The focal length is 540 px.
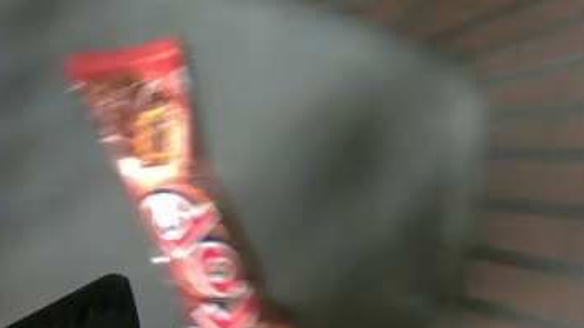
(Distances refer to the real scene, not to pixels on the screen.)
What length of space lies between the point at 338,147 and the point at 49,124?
6.18 inches

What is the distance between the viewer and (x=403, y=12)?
30.4 cm

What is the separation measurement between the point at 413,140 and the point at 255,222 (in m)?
0.12

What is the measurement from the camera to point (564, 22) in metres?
0.28

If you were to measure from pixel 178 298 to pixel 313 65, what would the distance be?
0.495 feet

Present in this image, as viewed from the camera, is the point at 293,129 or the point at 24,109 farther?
the point at 293,129

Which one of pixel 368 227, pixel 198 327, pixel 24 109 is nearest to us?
pixel 24 109

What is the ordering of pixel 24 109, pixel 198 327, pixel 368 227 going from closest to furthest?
pixel 24 109 → pixel 198 327 → pixel 368 227

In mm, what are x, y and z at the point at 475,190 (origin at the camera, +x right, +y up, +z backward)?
(132, -20, -378)

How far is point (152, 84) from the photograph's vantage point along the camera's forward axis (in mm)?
298

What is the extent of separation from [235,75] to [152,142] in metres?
0.06

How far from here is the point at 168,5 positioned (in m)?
0.30

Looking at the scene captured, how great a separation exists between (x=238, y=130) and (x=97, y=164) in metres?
0.07

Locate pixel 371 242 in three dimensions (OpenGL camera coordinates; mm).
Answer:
(52, -50, -351)

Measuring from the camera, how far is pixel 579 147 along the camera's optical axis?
12.14 inches

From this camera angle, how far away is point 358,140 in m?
0.35

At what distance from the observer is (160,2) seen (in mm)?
298

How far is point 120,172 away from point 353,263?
5.80 inches

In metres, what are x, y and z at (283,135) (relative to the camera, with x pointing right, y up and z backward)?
(-0.004, 0.017, -0.327)

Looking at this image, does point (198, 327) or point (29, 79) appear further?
point (198, 327)

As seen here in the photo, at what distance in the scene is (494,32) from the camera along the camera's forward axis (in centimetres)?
30.8

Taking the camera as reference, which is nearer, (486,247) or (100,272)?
(100,272)

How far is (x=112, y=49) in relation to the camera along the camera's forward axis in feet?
0.95
